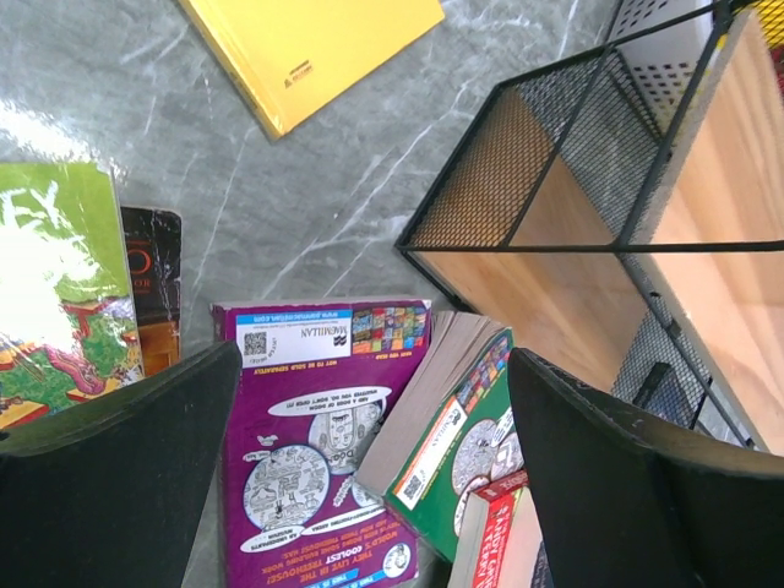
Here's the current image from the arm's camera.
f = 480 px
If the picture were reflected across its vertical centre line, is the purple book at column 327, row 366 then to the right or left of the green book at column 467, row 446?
right
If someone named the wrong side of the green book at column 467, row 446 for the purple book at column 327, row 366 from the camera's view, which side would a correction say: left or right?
left
